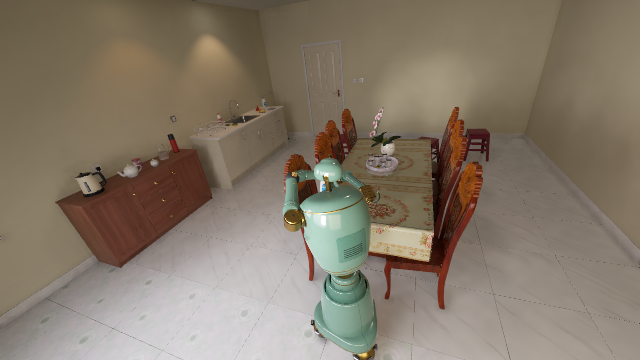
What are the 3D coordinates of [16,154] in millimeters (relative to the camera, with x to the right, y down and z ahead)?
(-2786, -234, 2296)

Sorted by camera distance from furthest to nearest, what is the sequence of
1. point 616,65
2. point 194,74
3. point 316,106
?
point 316,106, point 194,74, point 616,65

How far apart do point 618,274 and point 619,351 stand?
804 mm

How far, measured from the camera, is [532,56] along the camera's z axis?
4.21 meters

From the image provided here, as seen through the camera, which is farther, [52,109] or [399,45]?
[399,45]

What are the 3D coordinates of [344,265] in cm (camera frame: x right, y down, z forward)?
(13.5, 47.2, 138.1)

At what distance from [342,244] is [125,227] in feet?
9.05

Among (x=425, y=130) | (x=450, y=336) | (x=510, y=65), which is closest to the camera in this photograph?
(x=450, y=336)

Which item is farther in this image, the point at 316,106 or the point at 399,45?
the point at 316,106

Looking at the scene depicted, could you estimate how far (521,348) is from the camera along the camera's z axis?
5.565 ft

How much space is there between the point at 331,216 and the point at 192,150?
3.05 meters

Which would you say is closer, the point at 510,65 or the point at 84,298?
the point at 84,298

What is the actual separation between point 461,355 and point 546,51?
16.226 ft

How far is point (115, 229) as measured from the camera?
8.919 ft

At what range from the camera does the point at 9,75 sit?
222.2 centimetres

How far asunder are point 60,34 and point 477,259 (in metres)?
4.67

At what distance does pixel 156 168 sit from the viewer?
310.4 centimetres

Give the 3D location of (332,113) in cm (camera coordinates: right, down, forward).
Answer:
(29.5, -157.1, 590.8)

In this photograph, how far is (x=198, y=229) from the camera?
10.847 feet

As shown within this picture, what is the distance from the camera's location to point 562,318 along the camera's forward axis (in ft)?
6.03

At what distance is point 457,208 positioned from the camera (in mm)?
1717

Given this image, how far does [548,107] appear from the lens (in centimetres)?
394.2

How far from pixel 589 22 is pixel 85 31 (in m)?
5.90
